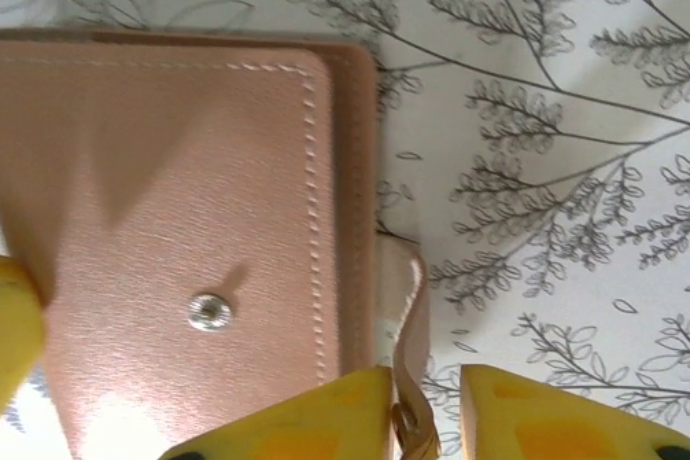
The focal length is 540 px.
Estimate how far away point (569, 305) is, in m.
0.120
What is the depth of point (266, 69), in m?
0.091
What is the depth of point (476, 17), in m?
0.100
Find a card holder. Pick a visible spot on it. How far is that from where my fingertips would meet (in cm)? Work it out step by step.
Where the fingertips would meet: pixel (427, 391), depth ≈ 9.3 cm
Card holder: pixel (168, 173), depth ≈ 9.9 cm
Ahead = object depth - fingertip depth = 9.9 - 9.3 = 0.6 cm
Right of the fingertips ≈ -4.8 cm
Down from the fingertips ≈ -3.8 cm
Distance = sqrt(ahead^2 + right^2 + down^2) = sqrt(0.6^2 + (-4.8)^2 + (-3.8)^2) = 6.2 cm
